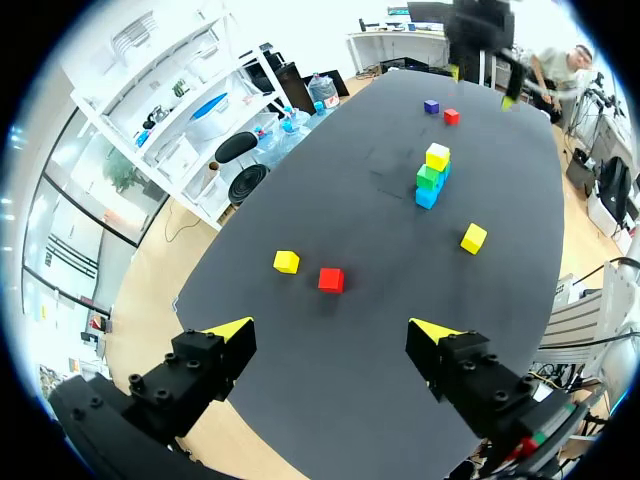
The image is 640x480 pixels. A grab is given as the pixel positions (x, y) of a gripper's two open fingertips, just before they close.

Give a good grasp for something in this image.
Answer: [[312, 282], [357, 279]]

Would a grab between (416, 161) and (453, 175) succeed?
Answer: Yes

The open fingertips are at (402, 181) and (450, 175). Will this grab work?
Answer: No

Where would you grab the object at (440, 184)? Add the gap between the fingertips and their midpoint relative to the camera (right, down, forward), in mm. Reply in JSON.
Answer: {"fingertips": [[421, 159], [450, 172]], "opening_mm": 55, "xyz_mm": [174, -129, 297]}

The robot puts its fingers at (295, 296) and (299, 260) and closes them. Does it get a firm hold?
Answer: No

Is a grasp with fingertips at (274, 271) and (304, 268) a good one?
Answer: Yes

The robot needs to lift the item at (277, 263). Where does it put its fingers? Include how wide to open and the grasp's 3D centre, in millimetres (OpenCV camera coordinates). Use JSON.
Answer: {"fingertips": [[273, 280], [306, 247]], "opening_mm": 82, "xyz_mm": [-71, 35, 365]}

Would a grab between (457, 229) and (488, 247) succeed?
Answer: Yes

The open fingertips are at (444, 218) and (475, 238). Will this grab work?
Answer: No

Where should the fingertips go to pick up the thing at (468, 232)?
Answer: [[458, 233], [484, 250]]

